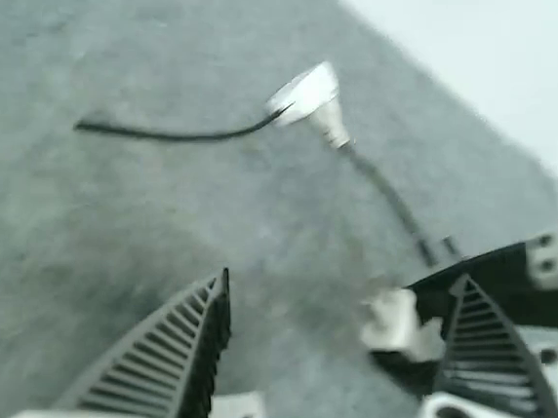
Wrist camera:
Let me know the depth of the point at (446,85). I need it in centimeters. 54.7 centimeters
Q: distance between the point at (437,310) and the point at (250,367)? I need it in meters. 0.090 meters
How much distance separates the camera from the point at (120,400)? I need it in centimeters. 7.9 centimeters
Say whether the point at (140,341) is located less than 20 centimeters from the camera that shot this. Yes
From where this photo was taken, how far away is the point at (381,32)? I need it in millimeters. 481 millimeters
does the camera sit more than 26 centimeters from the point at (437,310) No
